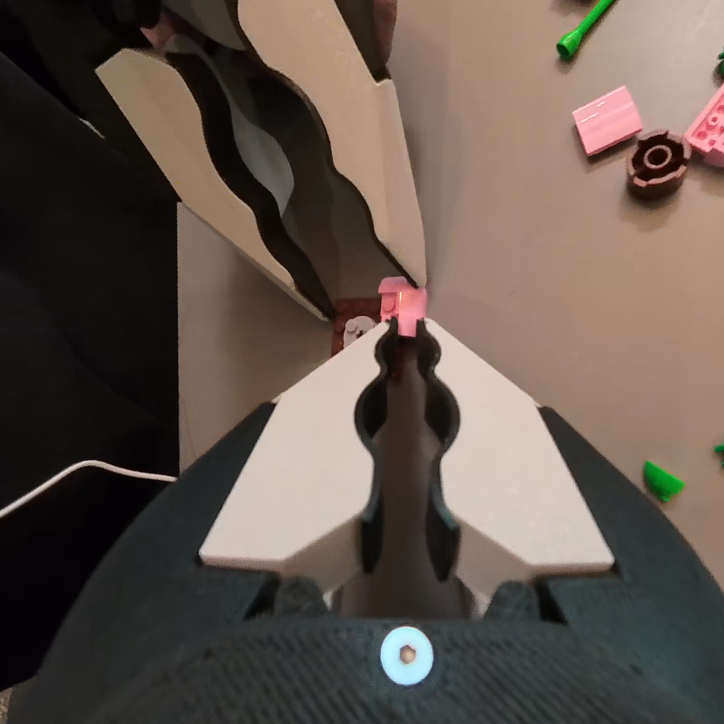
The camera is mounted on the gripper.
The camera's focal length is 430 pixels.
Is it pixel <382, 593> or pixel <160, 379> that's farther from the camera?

I'd go with pixel <160, 379>.

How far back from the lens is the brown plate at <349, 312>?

0.178 m, roughly.

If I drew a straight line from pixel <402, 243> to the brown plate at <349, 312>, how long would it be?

I get 0.045 m.

